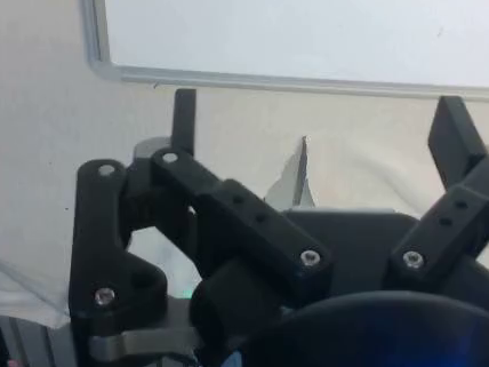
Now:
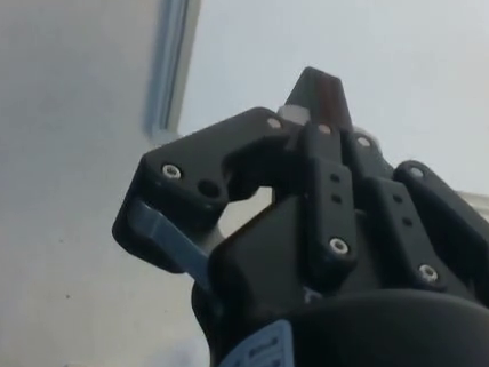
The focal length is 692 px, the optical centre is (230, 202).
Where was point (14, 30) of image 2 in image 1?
out of view
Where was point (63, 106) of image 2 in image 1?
[23, 54]
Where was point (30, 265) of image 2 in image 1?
[31, 185]
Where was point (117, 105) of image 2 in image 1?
[61, 47]
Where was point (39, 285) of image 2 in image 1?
[42, 201]
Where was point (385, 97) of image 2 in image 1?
[255, 11]
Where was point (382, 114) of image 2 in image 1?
[257, 25]
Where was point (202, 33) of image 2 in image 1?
out of view
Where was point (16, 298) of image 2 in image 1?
[28, 215]
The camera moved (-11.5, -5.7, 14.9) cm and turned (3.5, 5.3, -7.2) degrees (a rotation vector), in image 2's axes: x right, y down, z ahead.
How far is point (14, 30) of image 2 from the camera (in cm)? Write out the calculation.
Same point in image 1: out of view, so can't triangulate
Estimated depth: about 42.9 cm
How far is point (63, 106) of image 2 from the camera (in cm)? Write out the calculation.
Same point in image 1: (23, 54)
Lens distortion: small
With the camera's turn undone = (23, 54) rotated by (-3.5, -5.3, 7.2) degrees = (-27, 65)
Shift in x = -27 - 63 = -90 px
Pixels from centre = -27 - 230 = -257 px
Depth = (focal length * move right - pixels from centre * move ahead) / shift = (692 * (-11.5) - (-257) * 14.9) / (-90) = (-7958 - (-3829.3)) / (-90) = -4128.7 / (-90) = 45.9 cm
